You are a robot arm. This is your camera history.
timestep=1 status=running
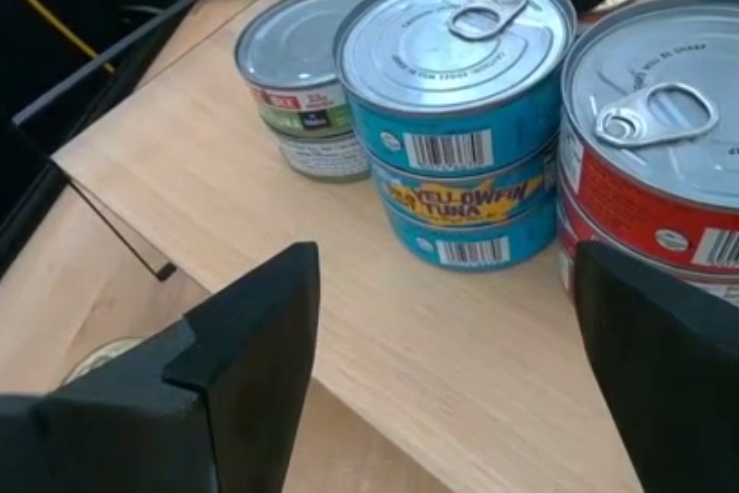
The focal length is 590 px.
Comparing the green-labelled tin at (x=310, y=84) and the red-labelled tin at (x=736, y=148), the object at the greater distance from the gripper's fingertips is the green-labelled tin.
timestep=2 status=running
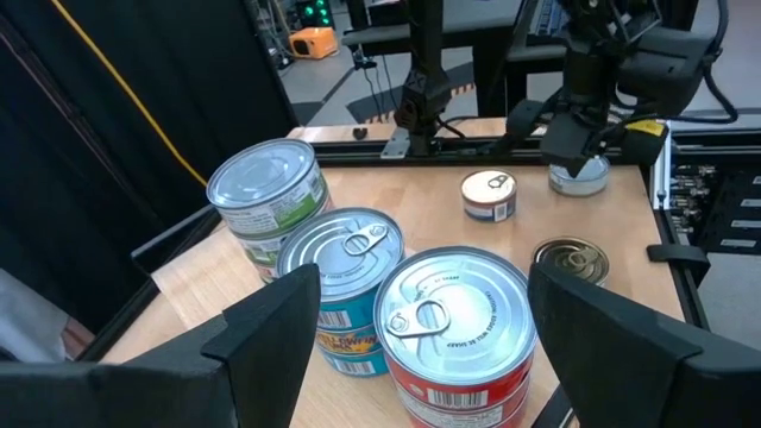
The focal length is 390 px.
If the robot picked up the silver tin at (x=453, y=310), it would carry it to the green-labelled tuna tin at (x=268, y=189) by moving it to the left in the frame.
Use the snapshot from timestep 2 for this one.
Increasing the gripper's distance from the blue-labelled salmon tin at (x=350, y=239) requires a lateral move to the right.
